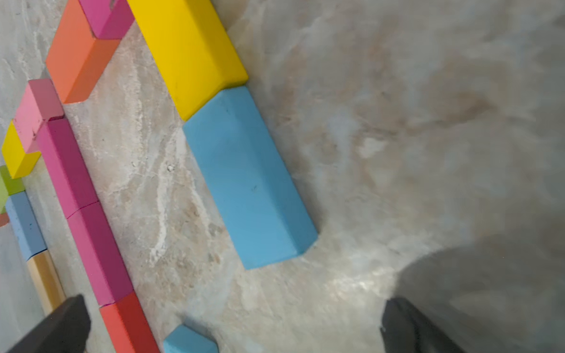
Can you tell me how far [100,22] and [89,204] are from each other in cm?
11.9

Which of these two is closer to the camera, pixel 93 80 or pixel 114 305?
pixel 93 80

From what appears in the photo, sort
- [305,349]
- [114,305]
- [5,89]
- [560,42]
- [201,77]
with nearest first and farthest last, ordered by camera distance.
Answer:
[560,42], [201,77], [305,349], [114,305], [5,89]

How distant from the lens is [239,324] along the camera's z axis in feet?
0.527

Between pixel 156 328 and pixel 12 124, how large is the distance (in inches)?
7.62

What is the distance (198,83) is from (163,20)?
0.028m

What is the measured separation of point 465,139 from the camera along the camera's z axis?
88mm

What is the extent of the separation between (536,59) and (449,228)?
0.044m

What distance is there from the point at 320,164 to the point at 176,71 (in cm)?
6.3

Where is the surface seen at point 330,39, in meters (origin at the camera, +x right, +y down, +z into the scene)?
(0.014, -0.039, 0.097)

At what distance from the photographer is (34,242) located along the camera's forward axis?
11.58 inches

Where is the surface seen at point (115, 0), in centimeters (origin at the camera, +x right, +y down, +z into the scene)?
(-7.4, -7.2, 12.5)

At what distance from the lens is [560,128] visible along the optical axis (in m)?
0.078

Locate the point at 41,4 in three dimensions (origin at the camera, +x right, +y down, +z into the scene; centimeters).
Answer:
(-16.6, -11.0, 18.9)

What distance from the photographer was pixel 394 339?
0.325 feet

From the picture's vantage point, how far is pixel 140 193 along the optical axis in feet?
0.588

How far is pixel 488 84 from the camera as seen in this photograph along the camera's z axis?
82mm

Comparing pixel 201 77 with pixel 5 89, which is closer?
pixel 201 77

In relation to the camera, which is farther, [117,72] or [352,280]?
[117,72]

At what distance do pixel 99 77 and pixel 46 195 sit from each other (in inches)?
6.29

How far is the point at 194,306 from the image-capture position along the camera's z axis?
7.04 inches

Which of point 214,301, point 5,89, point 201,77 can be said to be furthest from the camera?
point 5,89

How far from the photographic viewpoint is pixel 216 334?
174 millimetres
